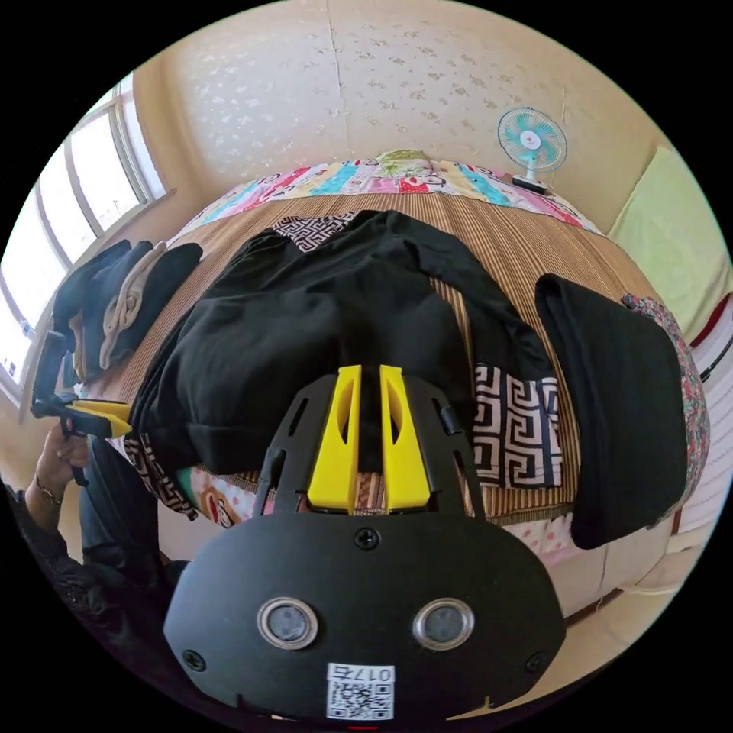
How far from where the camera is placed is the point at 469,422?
16.4 centimetres

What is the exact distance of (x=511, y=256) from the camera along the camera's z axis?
0.313 m

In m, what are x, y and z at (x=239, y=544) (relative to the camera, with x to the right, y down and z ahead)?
(-0.033, 0.043, 0.039)

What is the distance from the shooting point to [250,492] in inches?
6.59

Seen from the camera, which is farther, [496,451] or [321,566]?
[496,451]

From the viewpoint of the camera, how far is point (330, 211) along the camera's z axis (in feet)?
1.546

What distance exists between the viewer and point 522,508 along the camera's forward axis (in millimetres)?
135

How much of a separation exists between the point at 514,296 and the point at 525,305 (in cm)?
2.1

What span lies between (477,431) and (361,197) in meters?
0.681

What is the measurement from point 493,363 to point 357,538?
201 mm

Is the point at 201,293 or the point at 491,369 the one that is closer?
the point at 491,369

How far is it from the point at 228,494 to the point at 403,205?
2.182 ft

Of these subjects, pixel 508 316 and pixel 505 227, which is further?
pixel 505 227

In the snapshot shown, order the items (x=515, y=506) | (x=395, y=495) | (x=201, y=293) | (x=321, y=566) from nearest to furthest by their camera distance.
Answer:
(x=321, y=566), (x=395, y=495), (x=515, y=506), (x=201, y=293)

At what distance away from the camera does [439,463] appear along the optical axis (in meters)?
0.069

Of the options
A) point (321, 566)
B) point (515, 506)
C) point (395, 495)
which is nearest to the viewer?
point (321, 566)

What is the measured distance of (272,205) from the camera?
547 millimetres

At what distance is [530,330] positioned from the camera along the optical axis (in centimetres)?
21.1

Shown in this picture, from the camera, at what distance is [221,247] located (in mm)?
438

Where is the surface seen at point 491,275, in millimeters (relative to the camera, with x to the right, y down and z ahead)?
(197, -160, 287)

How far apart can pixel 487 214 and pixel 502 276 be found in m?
0.307

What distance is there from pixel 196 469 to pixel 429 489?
254 mm

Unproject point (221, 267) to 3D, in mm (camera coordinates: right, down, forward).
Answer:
(-329, -243, 380)
